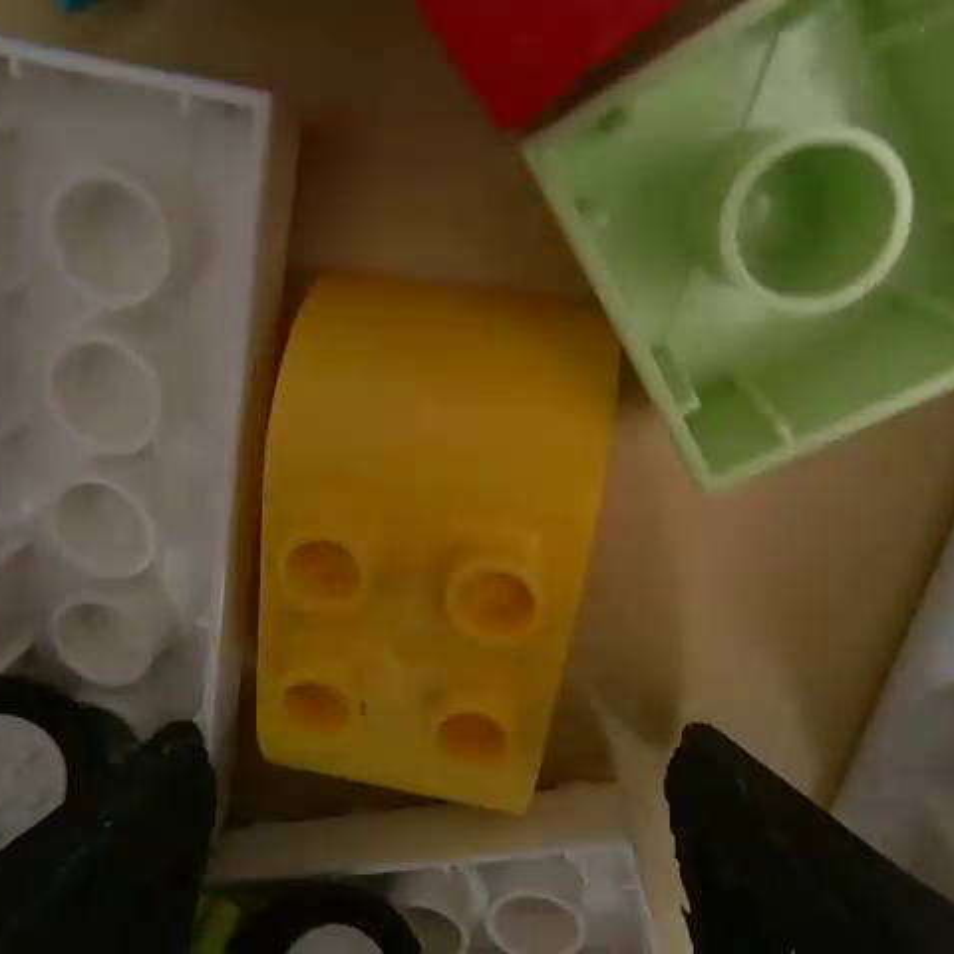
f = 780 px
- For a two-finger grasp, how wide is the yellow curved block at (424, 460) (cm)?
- 3.2 cm
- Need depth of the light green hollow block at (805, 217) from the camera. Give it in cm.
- Depth: 6.5 cm.
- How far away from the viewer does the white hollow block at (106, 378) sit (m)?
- Maybe 0.082 m.
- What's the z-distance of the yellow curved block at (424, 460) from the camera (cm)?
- It's about 7.1 cm away.
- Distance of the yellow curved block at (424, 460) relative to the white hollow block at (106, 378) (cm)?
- Somewhere around 3.6 cm.
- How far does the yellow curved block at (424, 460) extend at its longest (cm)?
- Around 5.4 cm, longest side.
